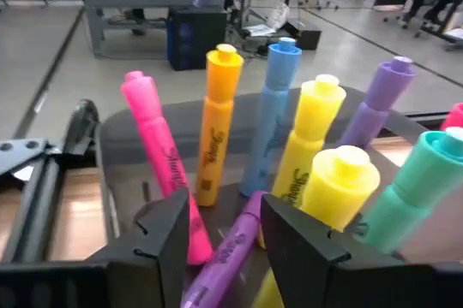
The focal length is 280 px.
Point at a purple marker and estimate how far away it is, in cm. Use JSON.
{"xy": [205, 292], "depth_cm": 14.3}
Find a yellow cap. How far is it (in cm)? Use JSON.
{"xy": [225, 67], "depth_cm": 14.4}
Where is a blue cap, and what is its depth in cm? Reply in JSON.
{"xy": [283, 56], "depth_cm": 15.4}
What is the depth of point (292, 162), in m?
0.14
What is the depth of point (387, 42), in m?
3.50
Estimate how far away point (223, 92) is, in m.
0.15
